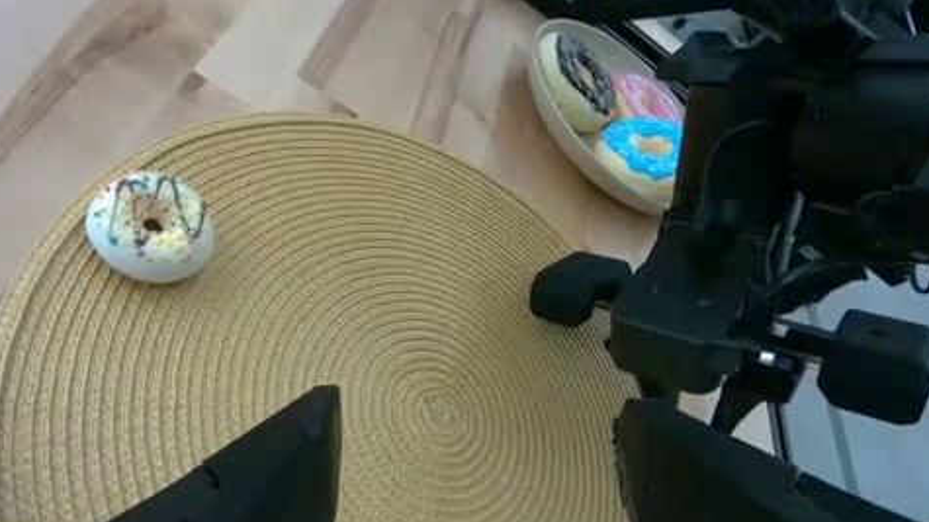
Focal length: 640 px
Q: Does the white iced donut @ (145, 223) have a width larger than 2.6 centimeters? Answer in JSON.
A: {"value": true}
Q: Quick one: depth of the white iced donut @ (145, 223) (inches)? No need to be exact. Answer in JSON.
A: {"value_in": 10}
